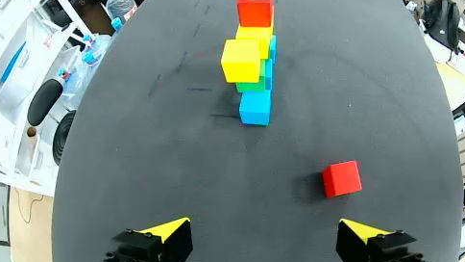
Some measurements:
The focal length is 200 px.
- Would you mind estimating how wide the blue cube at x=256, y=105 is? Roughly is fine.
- About 0.03 m
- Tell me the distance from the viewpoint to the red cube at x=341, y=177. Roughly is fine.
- About 0.19 m
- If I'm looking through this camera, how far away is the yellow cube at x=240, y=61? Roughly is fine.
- About 0.16 m
